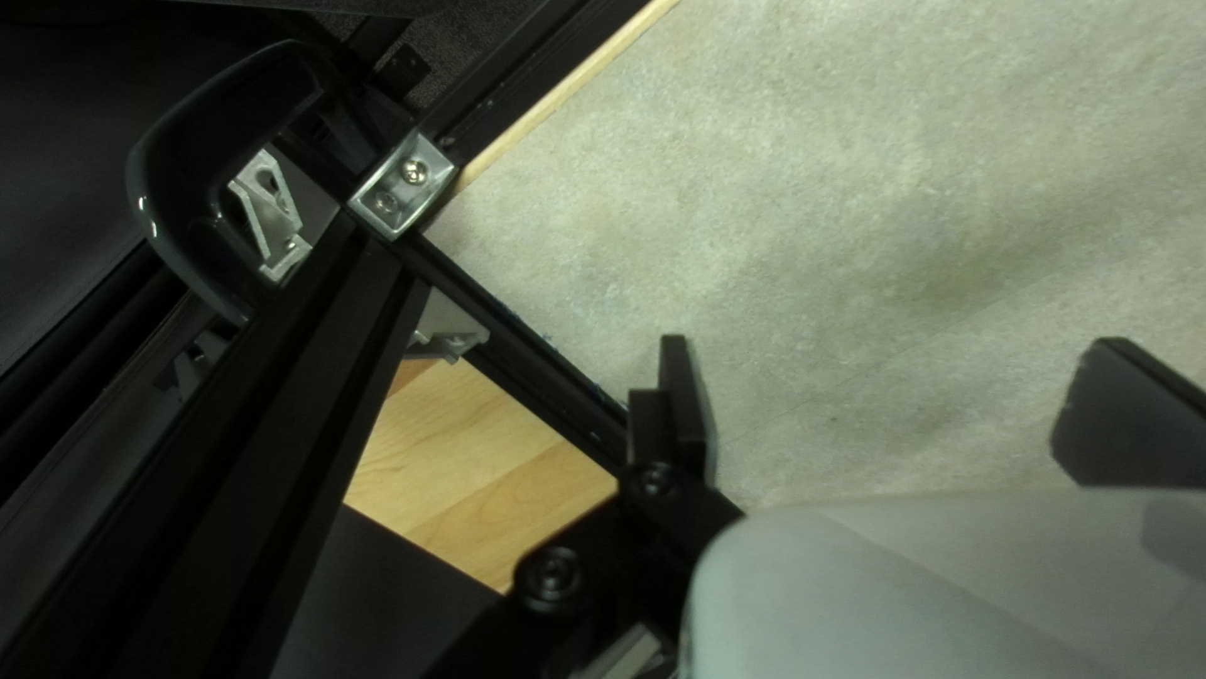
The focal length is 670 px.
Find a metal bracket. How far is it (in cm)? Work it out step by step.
Location: (408, 182)
Endpoints: (370, 222), (439, 149)
Apparent span = sqrt((439 - 370)^2 + (222 - 149)^2) = 100 px
True span: about 3.4 cm
Distance = focal length * true span / apparent span = 670 * 3.4 / 100 = 22.8 cm
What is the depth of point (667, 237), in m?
0.250
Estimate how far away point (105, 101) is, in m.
0.660
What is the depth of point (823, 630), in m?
0.068
